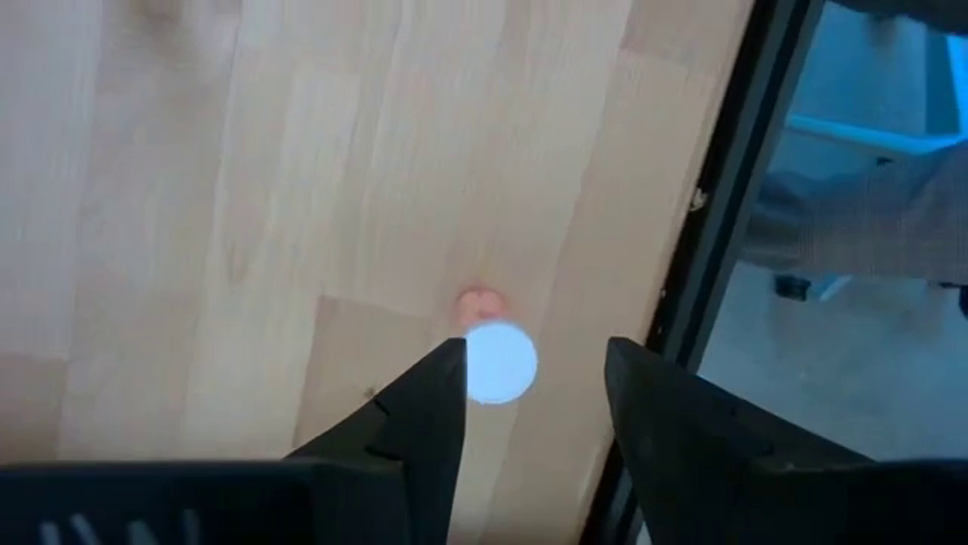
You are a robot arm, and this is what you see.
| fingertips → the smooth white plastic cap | 3.9 cm |
